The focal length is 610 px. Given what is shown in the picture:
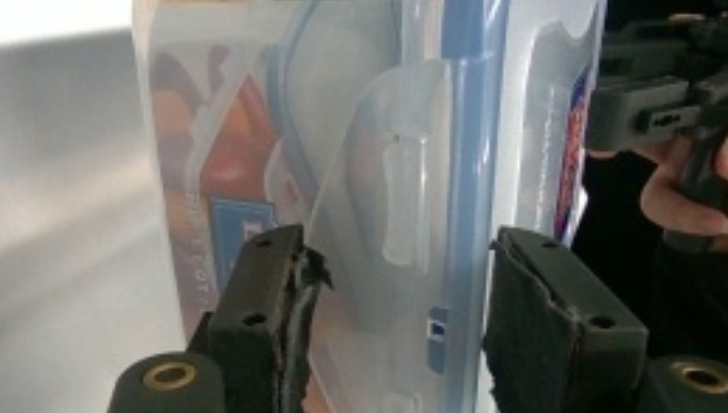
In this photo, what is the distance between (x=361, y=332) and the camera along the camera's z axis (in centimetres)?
11.7

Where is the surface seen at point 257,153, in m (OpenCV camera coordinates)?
(-0.022, -0.011, 0.124)

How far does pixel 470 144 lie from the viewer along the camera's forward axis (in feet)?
0.31

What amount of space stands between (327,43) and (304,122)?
0.049ft

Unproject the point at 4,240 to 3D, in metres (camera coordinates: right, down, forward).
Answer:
(-0.090, 0.008, 0.149)

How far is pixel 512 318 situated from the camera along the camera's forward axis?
0.10 meters

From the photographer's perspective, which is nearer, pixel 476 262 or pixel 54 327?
pixel 476 262

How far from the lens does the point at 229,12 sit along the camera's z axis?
120 millimetres

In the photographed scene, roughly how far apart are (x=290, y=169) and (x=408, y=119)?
3.2 centimetres

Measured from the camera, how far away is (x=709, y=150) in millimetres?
272

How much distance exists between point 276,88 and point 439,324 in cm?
5.3

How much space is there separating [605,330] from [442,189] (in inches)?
1.32

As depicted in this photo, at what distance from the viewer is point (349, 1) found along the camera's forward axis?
0.10 meters

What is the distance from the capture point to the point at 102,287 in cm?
16.4

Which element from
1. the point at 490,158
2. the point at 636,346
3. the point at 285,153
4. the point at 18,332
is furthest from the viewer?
the point at 18,332

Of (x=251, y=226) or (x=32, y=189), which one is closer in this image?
(x=251, y=226)

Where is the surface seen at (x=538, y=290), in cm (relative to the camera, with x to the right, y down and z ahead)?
(2.5, 1.2, 8.7)

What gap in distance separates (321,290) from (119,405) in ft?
0.19

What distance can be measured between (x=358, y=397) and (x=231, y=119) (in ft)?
0.20

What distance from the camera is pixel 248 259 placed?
95 mm

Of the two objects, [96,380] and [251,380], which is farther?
[96,380]

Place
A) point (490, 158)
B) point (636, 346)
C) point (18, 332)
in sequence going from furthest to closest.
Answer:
point (18, 332), point (490, 158), point (636, 346)

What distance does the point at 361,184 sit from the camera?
0.11m
